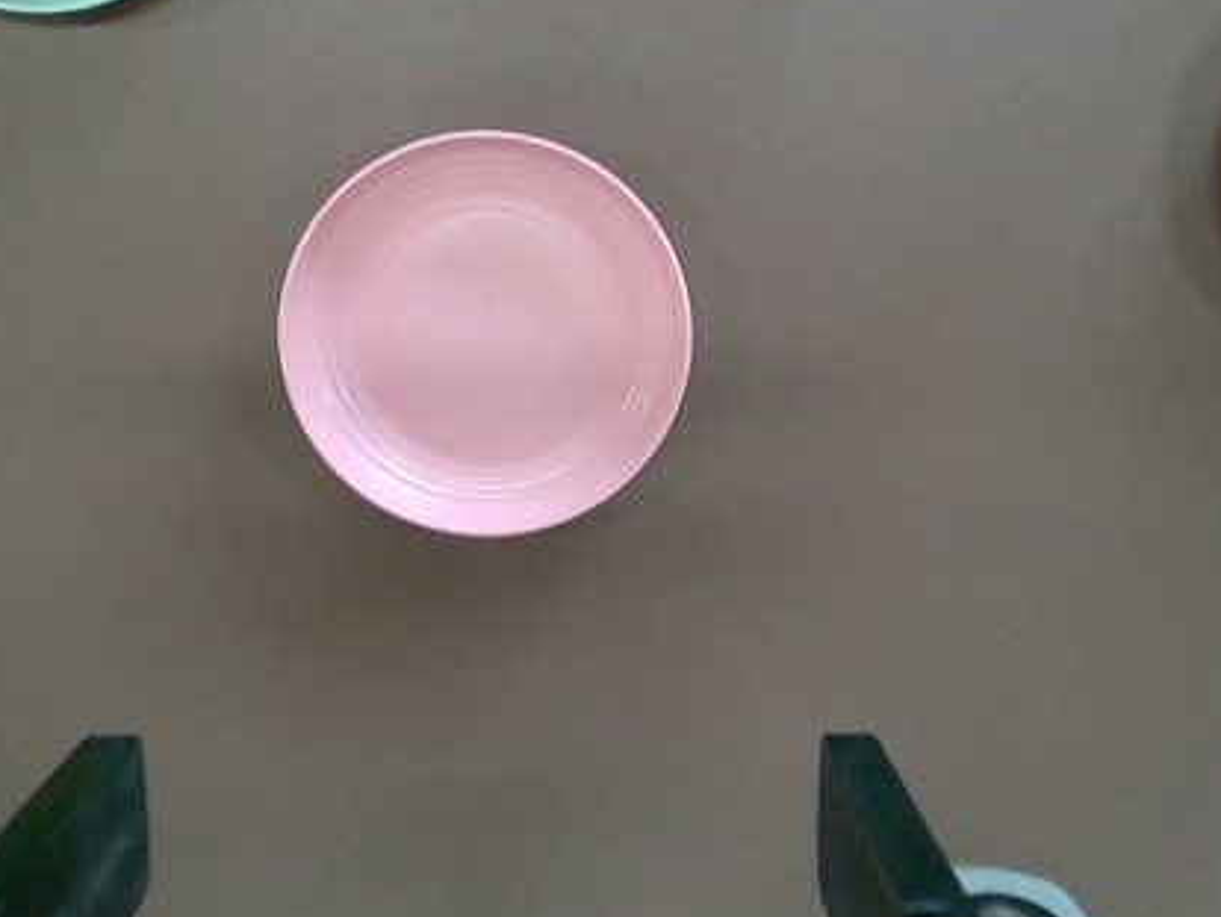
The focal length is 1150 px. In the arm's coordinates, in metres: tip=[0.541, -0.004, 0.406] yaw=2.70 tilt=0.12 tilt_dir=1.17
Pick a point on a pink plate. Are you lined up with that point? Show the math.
Pink plate: at (485, 316)
Where the gripper would land: (533, 286)
Error right in the image: about -0.024 m
Error up in the image: about -0.015 m
Image right, in the arm's axes = (cos(yaw), sin(yaw)) = (cos(2.70), sin(2.70)) = (-0.904, 0.427)
Image up, in the arm's axes = (-sin(yaw), cos(yaw)) = (-0.427, -0.904)
Move = error right * image right + error up * image up = -0.024 * (-0.904, 0.427) + (-0.015) * (-0.427, -0.904) = (0.028, 0.003) m
Goal = tip + move = (0.541, -0.004) + (0.028, 0.003) = (0.569, -0.001) m
Length of the move = sqrt(0.028^2 + 0.003^2) = 0.028 m
Lined up (within 0.02 m)? 0.028 >= 0.02, so no
